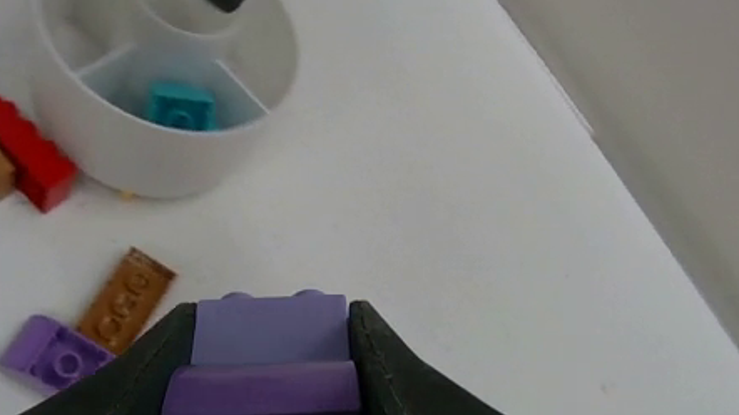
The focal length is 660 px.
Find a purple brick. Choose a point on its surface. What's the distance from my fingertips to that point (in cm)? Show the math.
Where the fingertips would meet: at (276, 318), depth ≈ 14.9 cm
Purple brick: at (49, 352), depth ≈ 33.5 cm
Forward = object depth - fingertip depth = 33.5 - 14.9 = 18.6 cm
Right of the fingertips ≈ -12.2 cm
Down from the fingertips ≈ 4.2 cm
Distance = sqrt(forward^2 + right^2 + down^2) = sqrt(18.6^2 + (-12.2)^2 + 4.2^2) = 22.6 cm
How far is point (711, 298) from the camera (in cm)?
61.9
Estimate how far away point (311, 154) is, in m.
0.486
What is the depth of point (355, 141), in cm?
51.0
